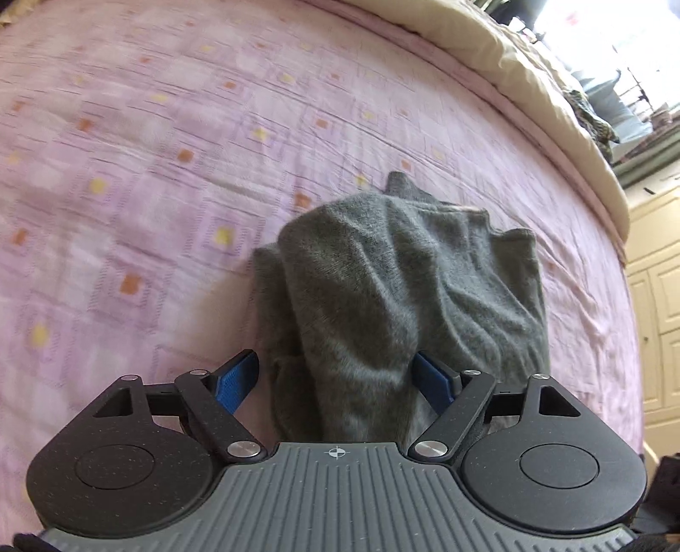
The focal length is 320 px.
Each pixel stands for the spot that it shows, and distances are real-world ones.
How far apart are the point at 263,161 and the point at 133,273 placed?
11.1 centimetres

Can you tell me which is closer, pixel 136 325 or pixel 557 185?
pixel 136 325

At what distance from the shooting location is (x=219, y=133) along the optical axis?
7.40 inches

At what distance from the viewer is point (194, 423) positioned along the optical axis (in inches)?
2.94

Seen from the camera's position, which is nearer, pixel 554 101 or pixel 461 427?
pixel 461 427

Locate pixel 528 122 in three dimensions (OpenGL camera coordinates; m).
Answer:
(0.372, 0.315, -0.477)

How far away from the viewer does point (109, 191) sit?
5.60 inches

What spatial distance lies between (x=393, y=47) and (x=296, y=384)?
18.57 inches

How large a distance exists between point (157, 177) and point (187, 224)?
0.126ft

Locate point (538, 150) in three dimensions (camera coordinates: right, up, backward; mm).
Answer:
(412, 275, -513)

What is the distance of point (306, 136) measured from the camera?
223 mm

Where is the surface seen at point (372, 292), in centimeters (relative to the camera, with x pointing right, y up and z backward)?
(1.4, -0.3, -12.9)

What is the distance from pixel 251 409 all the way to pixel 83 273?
11.2cm

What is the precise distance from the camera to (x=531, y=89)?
0.426 meters

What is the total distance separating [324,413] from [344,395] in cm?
1.1

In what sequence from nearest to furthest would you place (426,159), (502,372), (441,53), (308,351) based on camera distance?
(308,351), (502,372), (426,159), (441,53)

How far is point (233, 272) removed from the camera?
0.165 metres

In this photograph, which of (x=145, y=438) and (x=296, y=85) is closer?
(x=145, y=438)

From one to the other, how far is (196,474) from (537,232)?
1.417ft

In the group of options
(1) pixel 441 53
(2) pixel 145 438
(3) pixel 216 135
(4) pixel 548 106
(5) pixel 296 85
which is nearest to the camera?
(2) pixel 145 438

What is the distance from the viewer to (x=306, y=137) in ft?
0.730

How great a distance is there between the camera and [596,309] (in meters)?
0.400

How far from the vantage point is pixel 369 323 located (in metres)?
0.128
